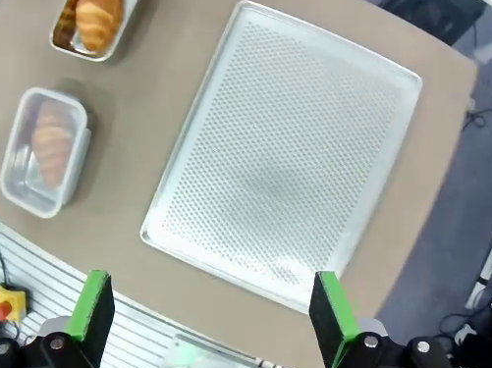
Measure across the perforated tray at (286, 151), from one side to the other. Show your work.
Actual size: about 31.1 cm
Opposite edges: (188, 117), (377, 198)
Size in pixels = sqrt((377 - 188)^2 + (198 - 117)^2) = 206 px
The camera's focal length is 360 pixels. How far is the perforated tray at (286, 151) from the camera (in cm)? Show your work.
Distance = focal length * actual size / size in pixels = 360 * 31.1 / 206 = 54.3 cm
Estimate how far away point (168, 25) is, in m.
0.530
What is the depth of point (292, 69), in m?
0.507
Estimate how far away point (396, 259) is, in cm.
50.2
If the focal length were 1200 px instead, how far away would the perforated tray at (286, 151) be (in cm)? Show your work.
Distance = focal length * actual size / size in pixels = 1200 * 31.1 / 206 = 181.2 cm
